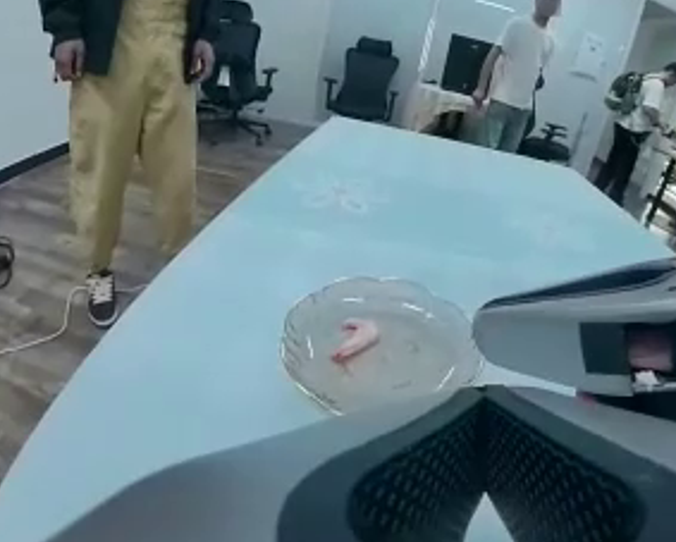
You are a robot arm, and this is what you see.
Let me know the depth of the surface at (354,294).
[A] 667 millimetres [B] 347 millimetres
[B] 347 millimetres
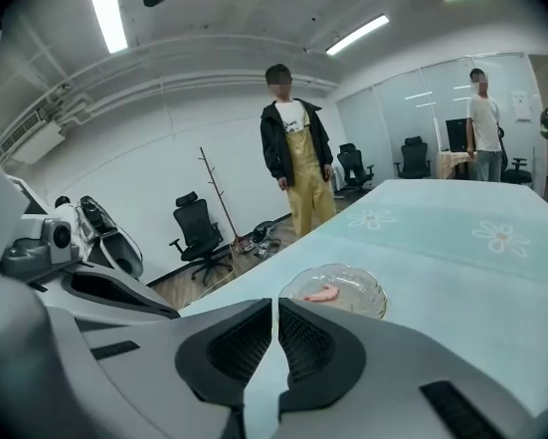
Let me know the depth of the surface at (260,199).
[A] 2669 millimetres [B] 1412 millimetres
[A] 2669 millimetres
